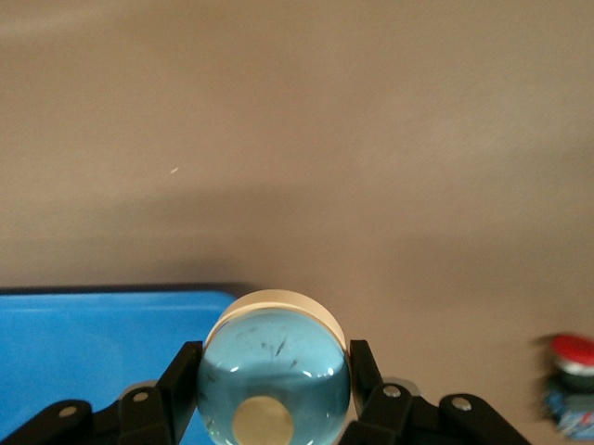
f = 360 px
What's the camera depth reading for the spot at pixel [169, 184]? Use centimeters.
Its depth is about 31.5 cm.
What's the camera depth reading for the spot at pixel [322, 222]? Use centimeters.
Its depth is about 31.0 cm.
What's the camera depth reading for the spot at pixel [563, 64]? Use centimeters.
Its depth is about 28.2 cm.
What's the camera depth reading for the spot at pixel [158, 122]? Use centimeters.
Its depth is about 30.9 cm.
What's the camera depth reading for the spot at pixel [504, 191]? Use centimeters.
Its depth is about 29.7 cm.
